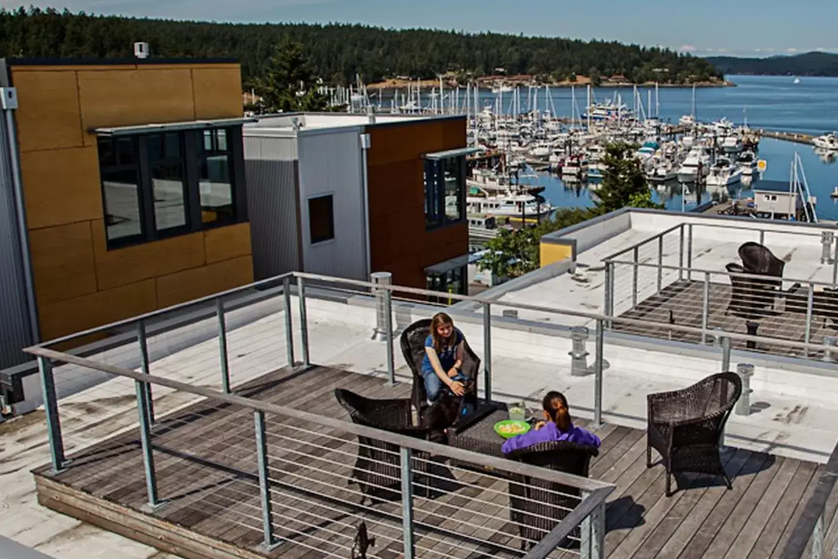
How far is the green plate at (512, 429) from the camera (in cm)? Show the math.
Endpoints: (495, 432), (527, 422)
Real size ≈ 26.1 cm
Size in the image = √((527 − 495)² + (432 − 422)²) = 34 px
Focal length ≈ 930 px
Distance from the camera = focal length × real size ÷ size in the image = 930 × 26.1 ÷ 34 = 713.9 cm
